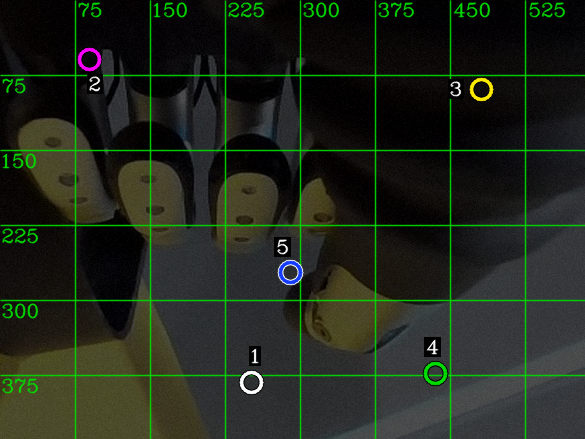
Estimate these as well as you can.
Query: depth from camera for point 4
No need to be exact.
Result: About 27 in
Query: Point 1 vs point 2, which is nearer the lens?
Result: Point 2
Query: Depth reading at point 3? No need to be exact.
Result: About 2 in
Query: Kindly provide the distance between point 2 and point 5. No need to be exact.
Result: About 22 in
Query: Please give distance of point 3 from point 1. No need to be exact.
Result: About 24 in
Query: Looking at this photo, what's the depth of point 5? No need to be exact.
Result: About 25 in
